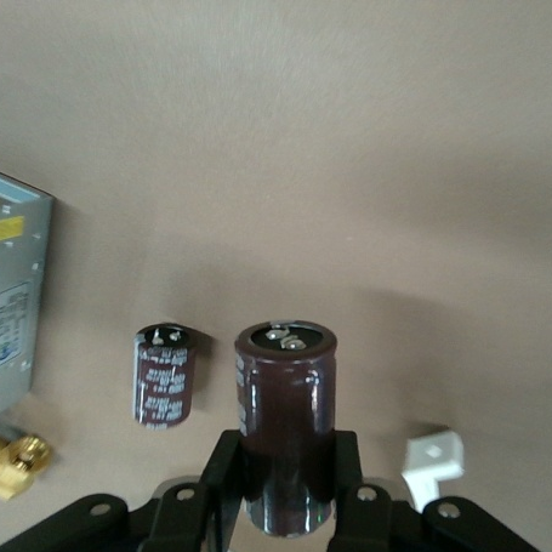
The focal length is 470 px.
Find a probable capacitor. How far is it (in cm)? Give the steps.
Location: (284, 357)
Edges: (286, 320), (286, 536)
Apparent size = 536 - 320 = 216 px
True size ~ 6.6 cm
Distance from the camera = focal length * true size / apparent size = 470 * 6.6 / 216 = 14.4 cm
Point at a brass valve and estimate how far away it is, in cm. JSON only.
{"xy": [12, 464], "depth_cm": 28.2}
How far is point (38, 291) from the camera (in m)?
0.257
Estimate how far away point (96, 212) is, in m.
0.236
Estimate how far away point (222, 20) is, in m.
0.192
